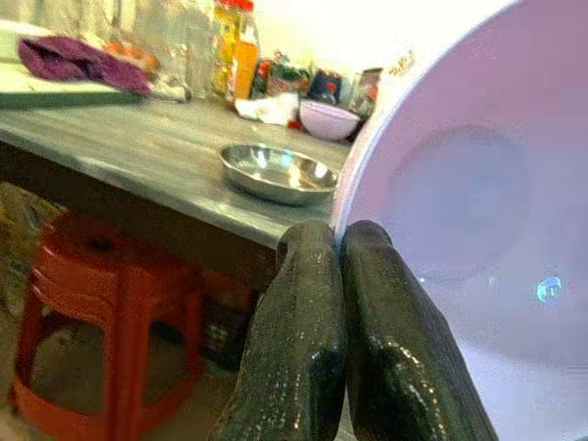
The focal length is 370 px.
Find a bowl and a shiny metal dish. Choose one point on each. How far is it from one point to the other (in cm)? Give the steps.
Bowl: at (329, 123), depth ≈ 80.2 cm
Shiny metal dish: at (285, 176), depth ≈ 49.0 cm
Offset across the image ≈ 17.1 cm
Depth offset = 80.2 - 49.0 = 31.2 cm
Total distance = √(offset across the image² + depth offset²) = √(17.1² + 31.2²) = 35.6 cm
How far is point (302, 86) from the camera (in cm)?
89.5
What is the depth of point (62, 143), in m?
0.427
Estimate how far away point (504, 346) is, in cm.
14.8
